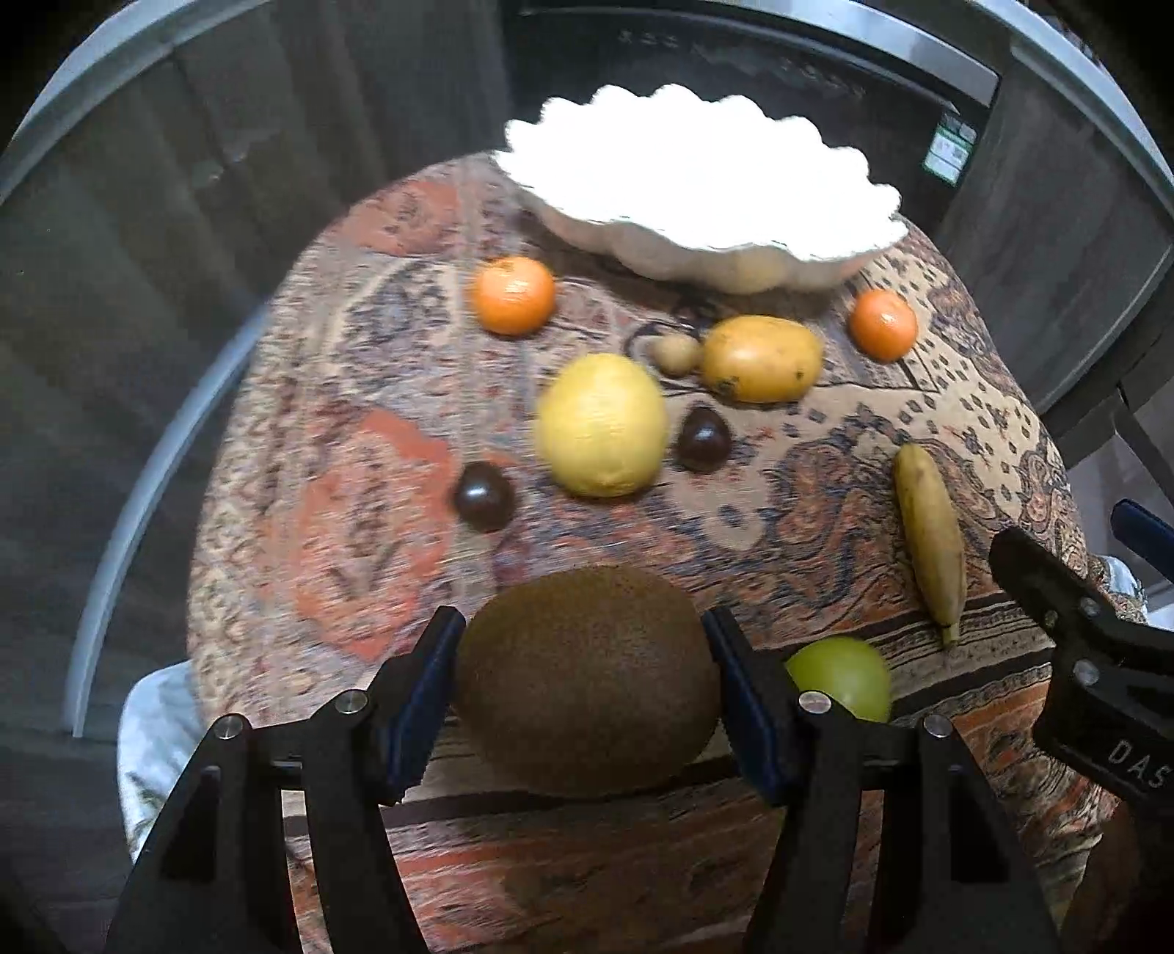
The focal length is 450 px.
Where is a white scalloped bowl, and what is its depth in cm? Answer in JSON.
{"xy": [705, 243], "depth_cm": 18.8}
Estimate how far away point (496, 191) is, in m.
0.316
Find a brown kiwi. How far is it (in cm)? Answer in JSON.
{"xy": [588, 679], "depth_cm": 8.3}
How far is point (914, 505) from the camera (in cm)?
17.4
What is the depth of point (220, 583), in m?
0.187
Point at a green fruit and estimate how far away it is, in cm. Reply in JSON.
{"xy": [844, 676], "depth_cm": 12.7}
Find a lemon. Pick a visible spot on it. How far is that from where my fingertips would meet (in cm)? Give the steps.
Where the fingertips would meet: at (581, 616), depth: about 13.1 cm
Lemon: at (600, 426), depth: about 16.4 cm
Forward = object depth - fingertip depth = 16.4 - 13.1 = 3.3 cm
Right of the fingertips: about 0.7 cm
Down from the fingertips: about -6.1 cm
Straight-line distance = sqrt(forward^2 + right^2 + down^2) = sqrt(3.3^2 + 0.7^2 + (-6.1)^2) = 7.0 cm
